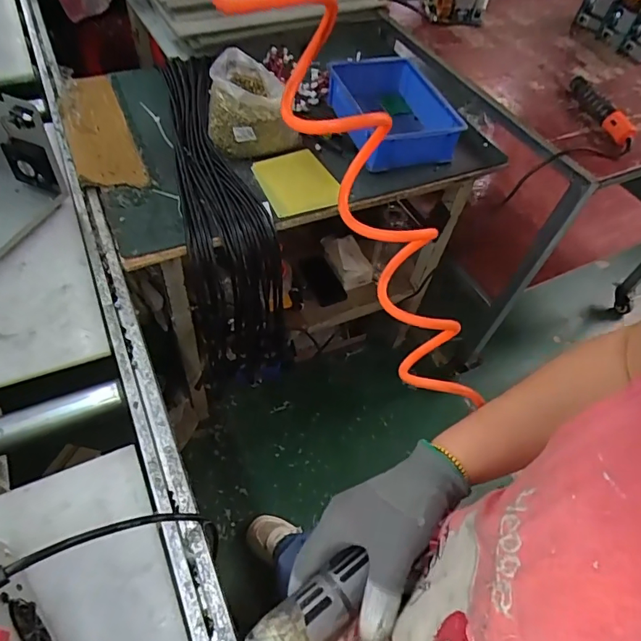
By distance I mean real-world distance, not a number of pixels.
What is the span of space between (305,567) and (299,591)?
1.8 centimetres

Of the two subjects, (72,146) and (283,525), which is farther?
(283,525)

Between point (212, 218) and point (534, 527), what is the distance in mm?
737

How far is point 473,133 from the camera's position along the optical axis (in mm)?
1002

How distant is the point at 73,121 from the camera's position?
933 millimetres

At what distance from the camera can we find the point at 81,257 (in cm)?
76.7

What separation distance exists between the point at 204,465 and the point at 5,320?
2.470ft

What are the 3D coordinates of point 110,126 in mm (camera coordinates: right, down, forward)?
(-414, -383, 953)

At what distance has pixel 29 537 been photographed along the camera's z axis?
528 mm

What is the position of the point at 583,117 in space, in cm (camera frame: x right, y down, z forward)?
(58.3, -45.0, 107.1)

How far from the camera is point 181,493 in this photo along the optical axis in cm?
57.5

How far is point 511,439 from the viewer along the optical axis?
363 millimetres

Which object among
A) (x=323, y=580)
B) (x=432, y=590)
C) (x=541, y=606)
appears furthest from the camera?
(x=323, y=580)

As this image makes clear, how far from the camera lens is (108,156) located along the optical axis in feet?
2.970

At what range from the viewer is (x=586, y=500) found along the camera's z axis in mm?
202

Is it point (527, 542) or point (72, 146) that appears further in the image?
point (72, 146)

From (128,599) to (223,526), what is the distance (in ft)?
2.527

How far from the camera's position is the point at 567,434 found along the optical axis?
26.1 centimetres

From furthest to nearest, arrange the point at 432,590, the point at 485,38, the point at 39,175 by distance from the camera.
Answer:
the point at 485,38 > the point at 39,175 > the point at 432,590

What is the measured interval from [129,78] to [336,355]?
0.928 m

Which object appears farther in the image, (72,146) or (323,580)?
(72,146)

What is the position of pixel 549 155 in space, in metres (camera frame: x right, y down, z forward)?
(0.470, -0.338, 0.992)

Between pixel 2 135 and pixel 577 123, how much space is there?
110.4 cm
